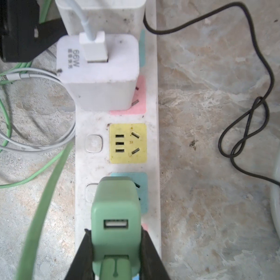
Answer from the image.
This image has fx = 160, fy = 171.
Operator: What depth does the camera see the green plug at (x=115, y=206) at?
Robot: 7.6 cm, roughly.
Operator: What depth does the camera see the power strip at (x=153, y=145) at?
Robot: 14.6 cm, roughly.
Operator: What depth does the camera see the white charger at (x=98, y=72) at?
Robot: 9.3 cm, roughly.
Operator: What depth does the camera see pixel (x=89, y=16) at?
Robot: 9.5 cm, roughly.
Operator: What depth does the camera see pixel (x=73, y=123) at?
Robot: 17.1 cm, roughly.
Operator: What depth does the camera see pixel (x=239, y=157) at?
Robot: 18.5 cm, roughly.
